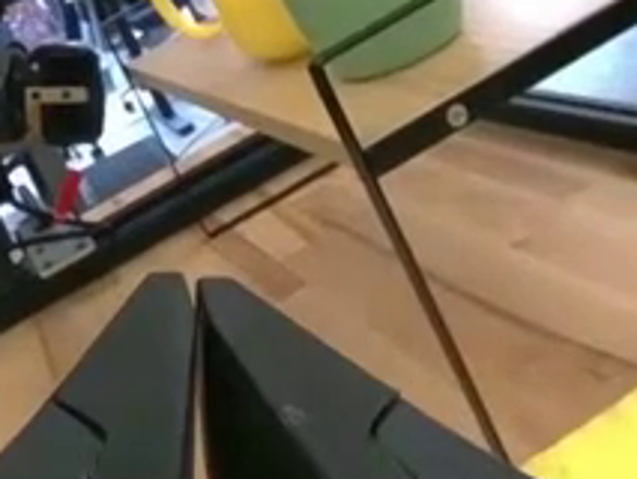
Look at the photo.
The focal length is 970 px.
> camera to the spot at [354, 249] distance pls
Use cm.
62.6 centimeters
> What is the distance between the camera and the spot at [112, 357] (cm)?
8.2 centimeters
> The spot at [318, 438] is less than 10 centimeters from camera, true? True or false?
true
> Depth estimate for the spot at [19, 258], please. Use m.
0.759 meters
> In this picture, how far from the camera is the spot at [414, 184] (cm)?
67.8 centimeters
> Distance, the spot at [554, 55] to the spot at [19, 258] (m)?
0.523 meters
